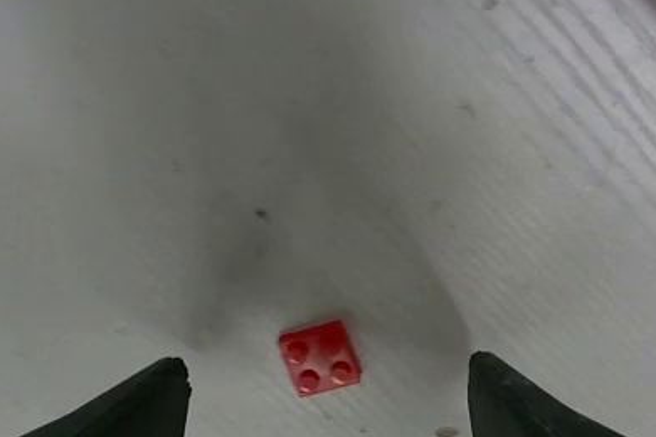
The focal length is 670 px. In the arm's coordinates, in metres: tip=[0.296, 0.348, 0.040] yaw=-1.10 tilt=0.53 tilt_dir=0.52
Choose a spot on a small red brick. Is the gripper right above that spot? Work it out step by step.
Small red brick: at (318, 357)
Going straight down, the gripper lands at: (328, 356)
Error right in the image ≈ -0.002 m
Error up in the image ≈ 0.000 m
Image right, in the arm's axes = (cos(yaw), sin(yaw)) = (cos(-1.10), sin(-1.10)) = (0.454, -0.891)
Image up, in the arm's axes = (-sin(yaw), cos(yaw)) = (0.891, 0.454)
Move = error right × image right + error up × image up = -0.002 × (0.454, -0.891) + 0.000 × (0.891, 0.454) = (-0.001, 0.002) m
Target = tip + move = (0.296, 0.348) + (-0.001, 0.002) = (0.295, 0.350) m
Length of the move = √((-0.001)² + 0.002²) = 0.002 m
Lined up (within 0.02 m)? 0.002 < 0.02, so yes
